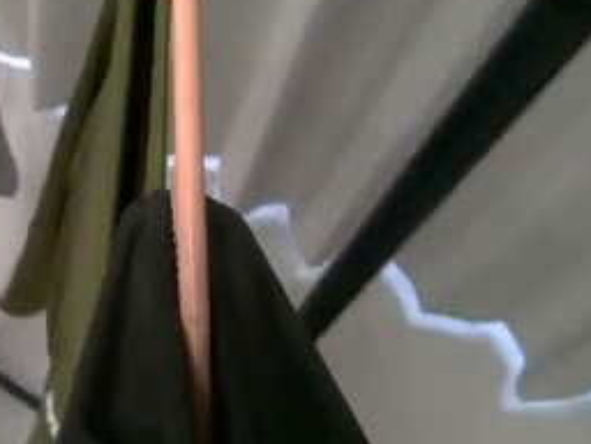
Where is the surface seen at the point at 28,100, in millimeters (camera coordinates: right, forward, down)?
(-524, 1411, -244)

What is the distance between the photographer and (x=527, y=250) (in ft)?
3.919

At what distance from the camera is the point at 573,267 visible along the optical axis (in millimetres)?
1180

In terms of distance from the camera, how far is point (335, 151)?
1.172 meters

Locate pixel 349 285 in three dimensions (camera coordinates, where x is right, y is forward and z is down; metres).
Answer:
(0.025, 0.393, 0.032)

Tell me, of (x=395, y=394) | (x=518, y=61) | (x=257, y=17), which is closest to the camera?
(x=518, y=61)

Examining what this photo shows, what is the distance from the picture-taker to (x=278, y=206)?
53.54 inches

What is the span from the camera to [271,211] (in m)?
1.389

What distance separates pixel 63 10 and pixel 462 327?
908 millimetres

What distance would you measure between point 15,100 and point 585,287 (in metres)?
1.033

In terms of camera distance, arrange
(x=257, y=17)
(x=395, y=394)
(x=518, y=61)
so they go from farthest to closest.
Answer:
(x=395, y=394)
(x=257, y=17)
(x=518, y=61)

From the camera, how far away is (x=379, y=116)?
1.076 m

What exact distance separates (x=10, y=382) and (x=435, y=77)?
77.2 cm

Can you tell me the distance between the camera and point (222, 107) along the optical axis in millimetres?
1221

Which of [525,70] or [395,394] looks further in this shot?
[395,394]

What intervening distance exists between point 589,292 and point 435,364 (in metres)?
0.317

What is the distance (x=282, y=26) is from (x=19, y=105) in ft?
2.099

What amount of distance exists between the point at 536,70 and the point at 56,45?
1.183 meters

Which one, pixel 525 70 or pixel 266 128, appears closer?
pixel 525 70

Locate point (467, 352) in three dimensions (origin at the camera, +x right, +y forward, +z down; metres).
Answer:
(0.301, 1.458, 0.237)

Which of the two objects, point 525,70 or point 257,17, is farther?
point 257,17

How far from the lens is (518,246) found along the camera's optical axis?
3.920ft

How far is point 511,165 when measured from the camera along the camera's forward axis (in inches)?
42.25
